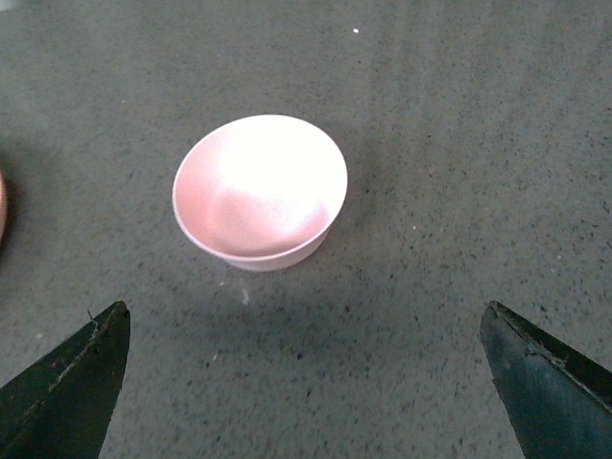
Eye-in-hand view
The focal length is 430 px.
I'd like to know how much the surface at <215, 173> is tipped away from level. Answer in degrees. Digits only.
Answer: 64
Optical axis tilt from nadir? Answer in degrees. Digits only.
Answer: 31
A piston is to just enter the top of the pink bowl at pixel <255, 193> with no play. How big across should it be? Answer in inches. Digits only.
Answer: 4.5
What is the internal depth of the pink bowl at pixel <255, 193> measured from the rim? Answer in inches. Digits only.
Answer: 1.7
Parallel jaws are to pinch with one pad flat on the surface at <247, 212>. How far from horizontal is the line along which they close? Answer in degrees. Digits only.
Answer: 88
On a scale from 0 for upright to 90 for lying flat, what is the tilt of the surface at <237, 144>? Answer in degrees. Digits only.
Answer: 24
